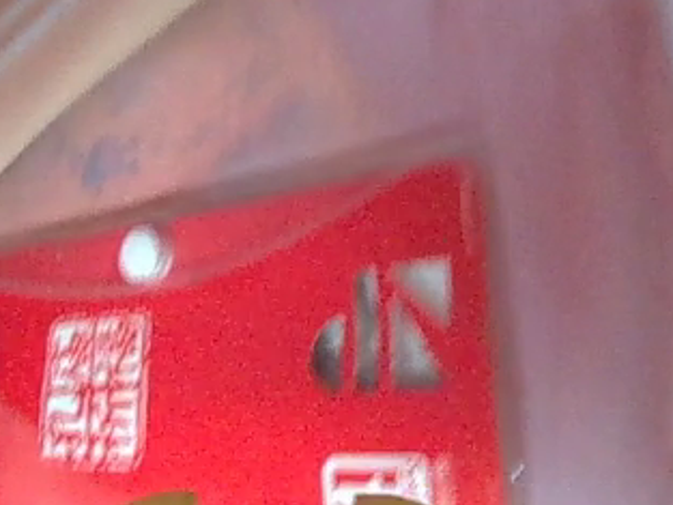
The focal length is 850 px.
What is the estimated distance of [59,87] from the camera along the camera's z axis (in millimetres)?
203

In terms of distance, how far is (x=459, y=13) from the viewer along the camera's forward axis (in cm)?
17.4

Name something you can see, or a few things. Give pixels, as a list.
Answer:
- red packet [226,381]

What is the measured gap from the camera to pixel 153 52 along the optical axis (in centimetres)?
20.2

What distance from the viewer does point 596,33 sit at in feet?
0.532

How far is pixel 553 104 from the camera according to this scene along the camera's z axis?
0.164 m

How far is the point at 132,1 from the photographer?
0.195m

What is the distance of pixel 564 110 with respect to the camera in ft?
0.536
